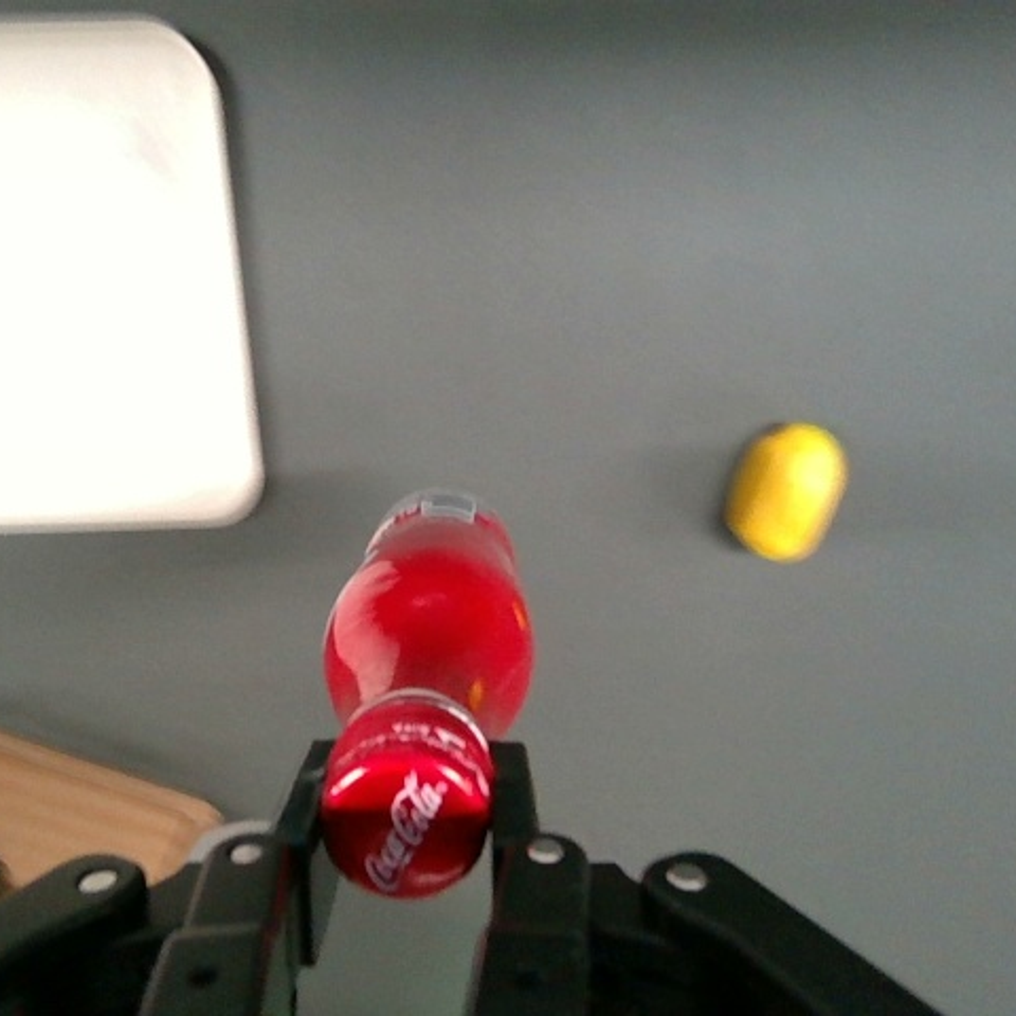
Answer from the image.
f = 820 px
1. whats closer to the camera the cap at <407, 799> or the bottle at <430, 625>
cap
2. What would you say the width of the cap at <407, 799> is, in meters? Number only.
0.026
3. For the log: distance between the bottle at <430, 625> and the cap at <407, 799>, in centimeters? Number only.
5.7
